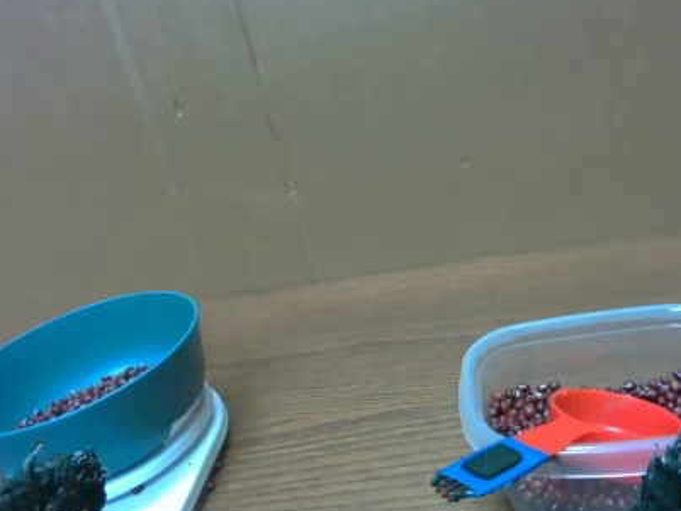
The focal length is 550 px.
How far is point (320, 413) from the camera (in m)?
0.427
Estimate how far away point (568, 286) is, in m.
0.527
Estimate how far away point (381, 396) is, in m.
0.431
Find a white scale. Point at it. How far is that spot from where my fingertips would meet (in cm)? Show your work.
Where the fingertips would meet: at (372, 483), depth ≈ 9.5 cm
White scale: at (153, 494), depth ≈ 34.8 cm
Ahead = object depth − fingertip depth = 34.8 − 9.5 = 25.3 cm
Right of the fingertips ≈ -13.9 cm
Down from the fingertips ≈ 10.1 cm
Total distance = √(ahead² + right² + down²) = √(25.3² + (-13.9)² + 10.1²) = 30.6 cm
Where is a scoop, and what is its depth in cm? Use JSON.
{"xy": [600, 416], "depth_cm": 28.2}
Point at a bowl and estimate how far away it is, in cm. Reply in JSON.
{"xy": [135, 328], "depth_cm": 44.5}
